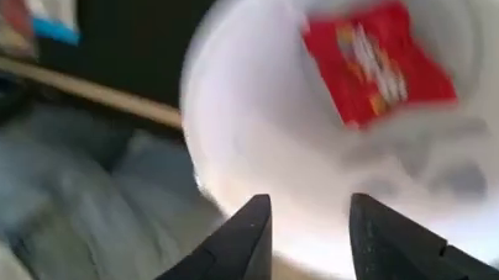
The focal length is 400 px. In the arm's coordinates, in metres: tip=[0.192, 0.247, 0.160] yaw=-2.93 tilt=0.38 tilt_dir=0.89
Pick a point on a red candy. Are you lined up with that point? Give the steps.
Red candy: pixel (382, 75)
Where the gripper would land: (380, 24)
Gap right in the image ~ 0.005 m
Gap up in the image ~ -0.033 m
Image right, in the arm's axes = (cos(yaw), sin(yaw)) = (cos(-2.93), sin(-2.93)) = (-0.978, -0.210)
Image up, in the arm's axes = (-sin(yaw), cos(yaw)) = (0.210, -0.978)
Move = gap right * image right + gap up * image up = 0.005 * (-0.978, -0.210) + (-0.033) * (0.210, -0.978) = (-0.012, 0.031) m
Goal = tip + move = (0.192, 0.247) + (-0.012, 0.031) = (0.180, 0.278) m
Distance to move = sqrt((-0.012)**2 + 0.031**2) = 0.033 m
Lined up (within 0.02 m)? 0.033 >= 0.02, so no
